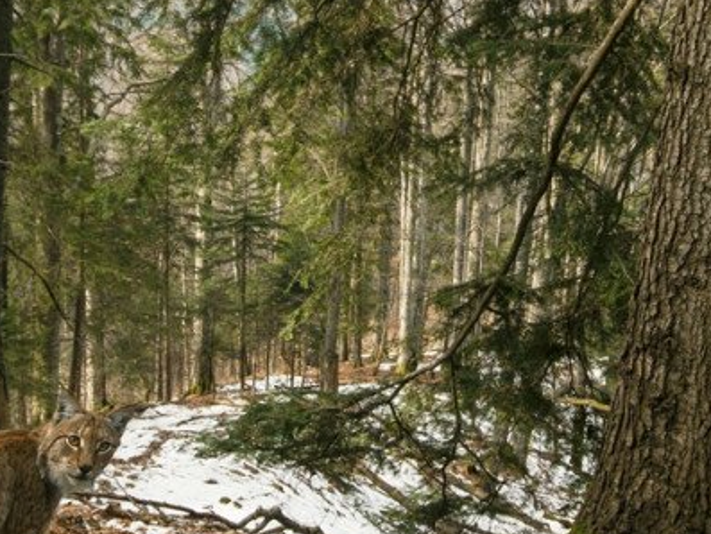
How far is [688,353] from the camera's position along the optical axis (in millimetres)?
3370

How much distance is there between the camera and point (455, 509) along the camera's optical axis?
15.6ft

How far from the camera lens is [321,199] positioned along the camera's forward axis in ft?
20.8

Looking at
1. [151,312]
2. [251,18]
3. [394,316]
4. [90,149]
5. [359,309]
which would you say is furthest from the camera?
[394,316]

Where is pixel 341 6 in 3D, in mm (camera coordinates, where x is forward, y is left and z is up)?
(5319, 88, 1602)

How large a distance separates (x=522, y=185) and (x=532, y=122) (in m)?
0.44

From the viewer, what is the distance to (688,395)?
3362 mm

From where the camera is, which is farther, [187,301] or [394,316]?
[394,316]

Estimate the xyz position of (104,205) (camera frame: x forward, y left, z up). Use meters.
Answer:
(6.27, 1.81, 0.45)

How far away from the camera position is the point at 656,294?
3.50m

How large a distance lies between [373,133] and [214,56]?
3.73 feet

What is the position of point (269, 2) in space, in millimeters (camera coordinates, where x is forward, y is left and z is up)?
(5326, 529, 1627)

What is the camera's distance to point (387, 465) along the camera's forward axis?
4.64 metres

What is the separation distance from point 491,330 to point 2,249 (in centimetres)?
392

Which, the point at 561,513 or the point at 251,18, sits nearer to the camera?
the point at 251,18

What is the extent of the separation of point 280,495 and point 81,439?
258 inches

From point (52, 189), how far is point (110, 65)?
268cm

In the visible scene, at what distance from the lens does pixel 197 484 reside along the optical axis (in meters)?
9.90

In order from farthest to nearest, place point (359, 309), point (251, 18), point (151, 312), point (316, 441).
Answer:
point (151, 312), point (359, 309), point (251, 18), point (316, 441)

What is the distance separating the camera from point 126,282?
13.8 m

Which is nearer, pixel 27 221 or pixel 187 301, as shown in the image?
pixel 27 221

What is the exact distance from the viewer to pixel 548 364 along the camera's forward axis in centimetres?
476

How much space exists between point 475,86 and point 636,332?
2.79 meters
